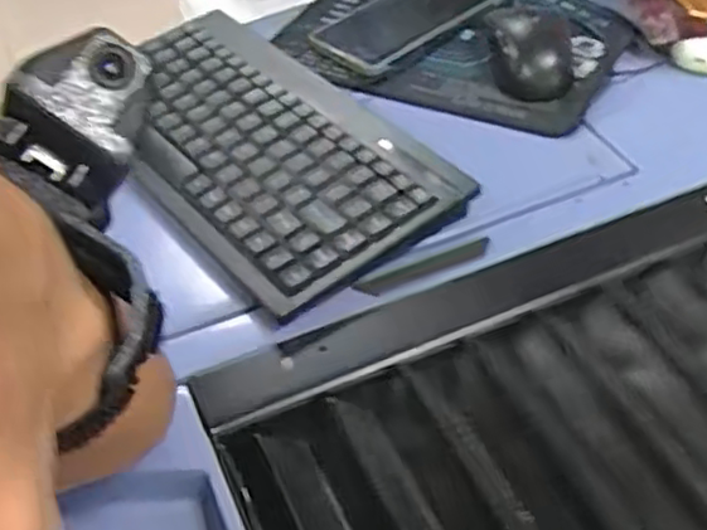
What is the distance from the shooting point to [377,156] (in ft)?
1.667

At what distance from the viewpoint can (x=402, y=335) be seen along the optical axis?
43.8 centimetres

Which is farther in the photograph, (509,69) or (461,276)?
(509,69)

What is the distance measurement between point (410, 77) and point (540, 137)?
117 mm

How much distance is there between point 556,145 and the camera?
55.2cm

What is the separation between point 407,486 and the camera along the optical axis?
393 mm

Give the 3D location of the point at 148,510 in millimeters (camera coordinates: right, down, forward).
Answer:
(-100, 120, 402)

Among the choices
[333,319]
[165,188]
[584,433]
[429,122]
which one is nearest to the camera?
[584,433]

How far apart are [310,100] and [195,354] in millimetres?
198

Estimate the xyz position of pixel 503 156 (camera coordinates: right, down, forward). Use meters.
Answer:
(0.098, -0.071, 0.536)

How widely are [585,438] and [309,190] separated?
0.685 ft

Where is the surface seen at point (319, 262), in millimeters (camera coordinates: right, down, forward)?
(-19, -1, 449)

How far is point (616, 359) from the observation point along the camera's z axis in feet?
1.423

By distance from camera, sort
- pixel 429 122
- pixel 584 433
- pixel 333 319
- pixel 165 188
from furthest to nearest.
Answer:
pixel 429 122 → pixel 165 188 → pixel 333 319 → pixel 584 433

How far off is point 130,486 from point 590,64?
0.438 metres

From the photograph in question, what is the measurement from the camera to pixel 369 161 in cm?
50.3

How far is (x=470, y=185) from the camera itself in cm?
48.8

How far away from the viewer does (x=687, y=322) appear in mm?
446

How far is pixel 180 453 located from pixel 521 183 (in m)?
0.265

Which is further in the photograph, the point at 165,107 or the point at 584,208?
the point at 165,107

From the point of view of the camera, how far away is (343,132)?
52.1cm

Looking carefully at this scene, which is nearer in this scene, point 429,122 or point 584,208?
point 584,208

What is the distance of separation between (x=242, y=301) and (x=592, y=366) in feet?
0.628
